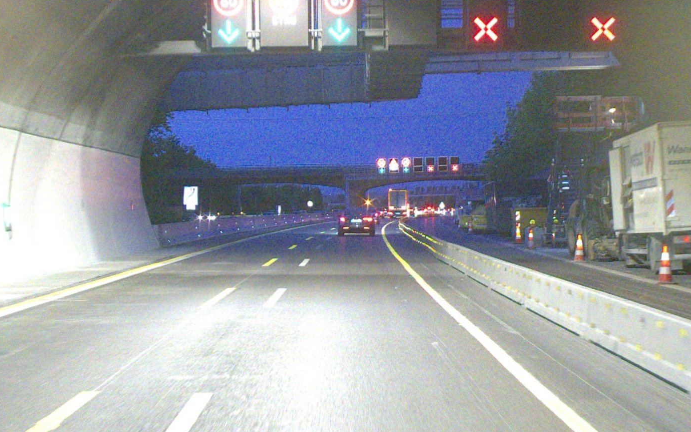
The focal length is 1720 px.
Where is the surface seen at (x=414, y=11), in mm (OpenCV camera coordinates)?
(1593, -4666, 39571)

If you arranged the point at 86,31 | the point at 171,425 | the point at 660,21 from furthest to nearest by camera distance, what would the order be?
the point at 660,21 > the point at 86,31 > the point at 171,425

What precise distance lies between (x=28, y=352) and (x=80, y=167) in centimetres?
2381

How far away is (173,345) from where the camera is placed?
737 inches

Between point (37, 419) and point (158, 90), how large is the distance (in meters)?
35.3

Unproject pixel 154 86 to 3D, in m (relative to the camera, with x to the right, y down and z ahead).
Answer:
(-5.12, -3.43, 45.96)

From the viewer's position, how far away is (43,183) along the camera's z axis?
121 feet

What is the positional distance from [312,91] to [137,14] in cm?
2292

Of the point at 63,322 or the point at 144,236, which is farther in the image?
the point at 144,236

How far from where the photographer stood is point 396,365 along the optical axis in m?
16.6

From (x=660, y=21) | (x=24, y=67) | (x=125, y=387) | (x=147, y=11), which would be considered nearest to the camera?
(x=125, y=387)

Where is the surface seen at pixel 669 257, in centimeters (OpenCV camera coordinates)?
(699, 88, 3703)

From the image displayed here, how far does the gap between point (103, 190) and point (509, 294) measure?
18388 millimetres

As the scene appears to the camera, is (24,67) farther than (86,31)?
No

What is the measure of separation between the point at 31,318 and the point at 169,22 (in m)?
18.3

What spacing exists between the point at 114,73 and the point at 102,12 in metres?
6.05

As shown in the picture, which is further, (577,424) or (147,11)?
(147,11)

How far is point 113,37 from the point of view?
1438 inches

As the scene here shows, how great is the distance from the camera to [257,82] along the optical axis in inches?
2358

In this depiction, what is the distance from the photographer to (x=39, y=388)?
14337mm

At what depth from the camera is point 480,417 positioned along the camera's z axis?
1243cm

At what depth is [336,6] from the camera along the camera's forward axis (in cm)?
3984

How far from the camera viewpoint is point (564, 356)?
17.4 metres
